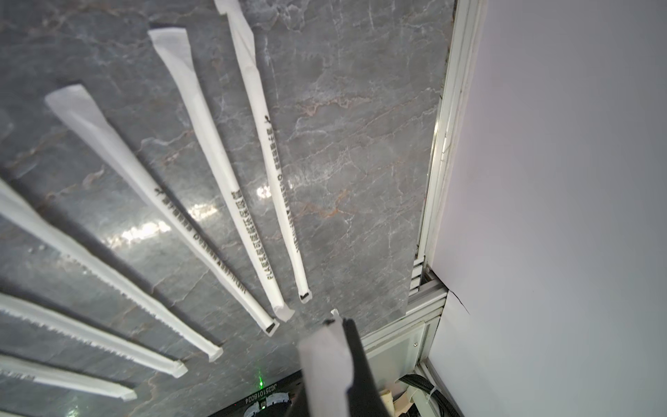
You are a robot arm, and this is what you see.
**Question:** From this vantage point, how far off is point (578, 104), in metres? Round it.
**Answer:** 0.16m.

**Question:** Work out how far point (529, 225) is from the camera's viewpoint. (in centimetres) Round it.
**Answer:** 23cm.

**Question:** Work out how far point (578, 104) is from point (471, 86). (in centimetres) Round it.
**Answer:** 8cm.

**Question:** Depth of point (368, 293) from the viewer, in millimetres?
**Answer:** 288mm.

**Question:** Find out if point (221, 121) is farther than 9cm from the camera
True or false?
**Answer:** True.

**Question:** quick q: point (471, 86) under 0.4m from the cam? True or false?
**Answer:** True.

